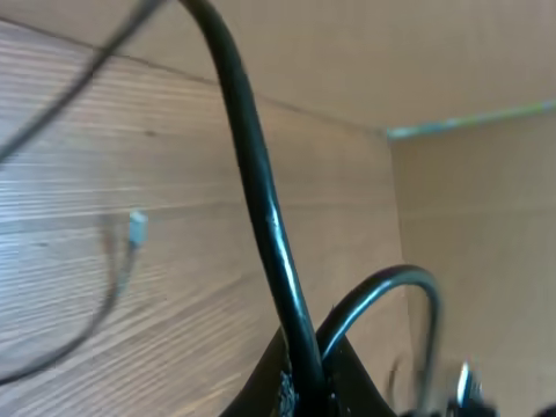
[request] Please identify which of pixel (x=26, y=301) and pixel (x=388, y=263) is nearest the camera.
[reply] pixel (x=26, y=301)
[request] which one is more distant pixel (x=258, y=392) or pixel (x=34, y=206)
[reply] pixel (x=34, y=206)
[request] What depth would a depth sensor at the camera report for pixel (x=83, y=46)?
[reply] 37.3 cm
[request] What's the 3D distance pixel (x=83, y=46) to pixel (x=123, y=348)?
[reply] 28.8 cm
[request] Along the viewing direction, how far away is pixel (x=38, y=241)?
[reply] 32.8 cm
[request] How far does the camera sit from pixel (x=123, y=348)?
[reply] 37.4 cm
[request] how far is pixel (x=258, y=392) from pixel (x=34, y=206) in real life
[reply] 33.1 cm
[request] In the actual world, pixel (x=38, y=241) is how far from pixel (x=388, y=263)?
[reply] 76.0 cm
